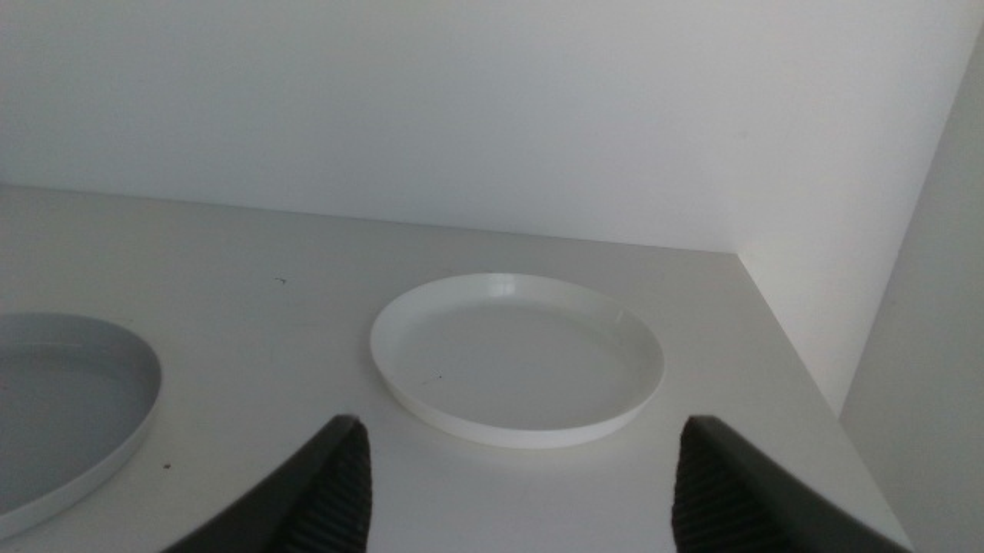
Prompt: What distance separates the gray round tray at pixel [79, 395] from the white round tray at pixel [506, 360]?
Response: 249 mm

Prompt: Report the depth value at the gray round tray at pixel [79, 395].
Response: 386 mm

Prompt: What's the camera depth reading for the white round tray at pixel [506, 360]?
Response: 456 mm

